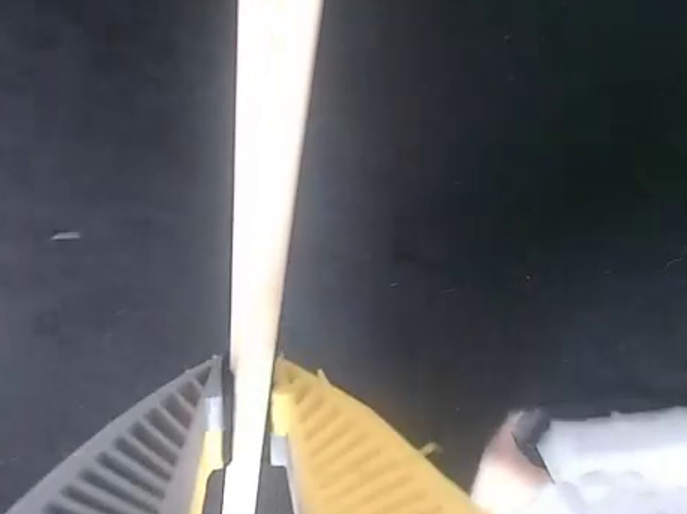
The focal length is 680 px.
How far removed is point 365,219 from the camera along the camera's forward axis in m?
0.16

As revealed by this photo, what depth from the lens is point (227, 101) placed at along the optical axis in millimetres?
147

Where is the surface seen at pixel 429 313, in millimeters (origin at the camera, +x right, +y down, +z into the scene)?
(21, 14, 170)

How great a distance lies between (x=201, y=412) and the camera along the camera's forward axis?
11.2 cm

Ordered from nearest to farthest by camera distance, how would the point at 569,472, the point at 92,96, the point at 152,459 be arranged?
the point at 152,459, the point at 92,96, the point at 569,472

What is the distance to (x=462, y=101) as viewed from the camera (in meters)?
0.15

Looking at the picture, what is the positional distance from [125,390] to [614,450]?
12.7 cm

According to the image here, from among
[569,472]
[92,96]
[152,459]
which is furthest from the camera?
[569,472]

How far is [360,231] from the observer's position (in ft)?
0.53

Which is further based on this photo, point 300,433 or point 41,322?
point 41,322

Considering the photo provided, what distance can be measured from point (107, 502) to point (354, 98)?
0.315 feet

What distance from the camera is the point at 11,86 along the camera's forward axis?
14.3 centimetres

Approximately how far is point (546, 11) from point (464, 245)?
0.05 metres

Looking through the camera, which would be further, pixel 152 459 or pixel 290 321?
pixel 290 321

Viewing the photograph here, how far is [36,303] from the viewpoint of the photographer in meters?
0.16

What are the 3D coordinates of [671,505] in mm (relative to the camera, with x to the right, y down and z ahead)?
(85, 65, 181)

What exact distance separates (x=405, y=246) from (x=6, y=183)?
0.09 m

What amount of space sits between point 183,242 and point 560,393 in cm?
10.5

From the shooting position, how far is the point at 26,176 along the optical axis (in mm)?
151

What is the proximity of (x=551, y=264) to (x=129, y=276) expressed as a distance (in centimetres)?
10.1

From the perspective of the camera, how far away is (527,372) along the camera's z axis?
0.585 feet

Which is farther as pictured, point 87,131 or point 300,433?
point 87,131

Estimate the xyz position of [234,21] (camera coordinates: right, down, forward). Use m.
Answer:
(-0.022, -0.048, 0.140)
